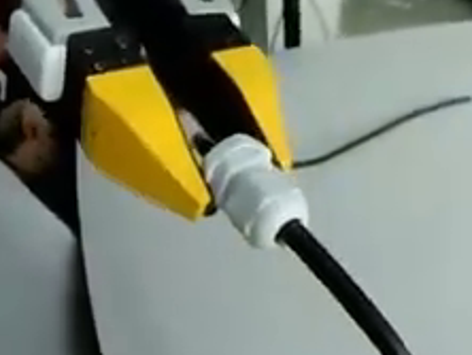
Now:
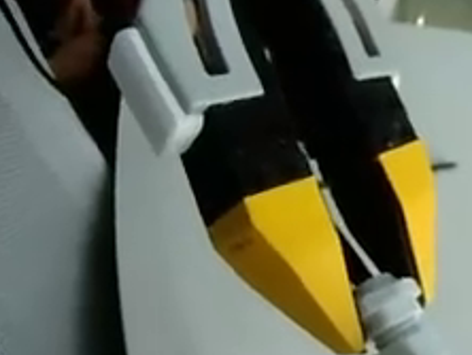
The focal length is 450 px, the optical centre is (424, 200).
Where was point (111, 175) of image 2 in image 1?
[78, 240]
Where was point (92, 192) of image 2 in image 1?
[66, 263]
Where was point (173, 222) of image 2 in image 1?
[136, 259]
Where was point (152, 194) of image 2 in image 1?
[115, 243]
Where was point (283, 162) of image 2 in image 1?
moved
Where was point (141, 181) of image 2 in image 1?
[104, 236]
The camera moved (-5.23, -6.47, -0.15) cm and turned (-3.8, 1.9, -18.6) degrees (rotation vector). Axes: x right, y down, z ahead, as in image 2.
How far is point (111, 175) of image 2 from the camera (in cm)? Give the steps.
In image 1: (78, 240)
Lens distortion: too large to triangulate
Depth ≈ 30.9 cm
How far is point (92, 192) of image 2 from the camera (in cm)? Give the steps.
In image 1: (66, 263)
Lens distortion: too large to triangulate
Depth ≈ 28.1 cm
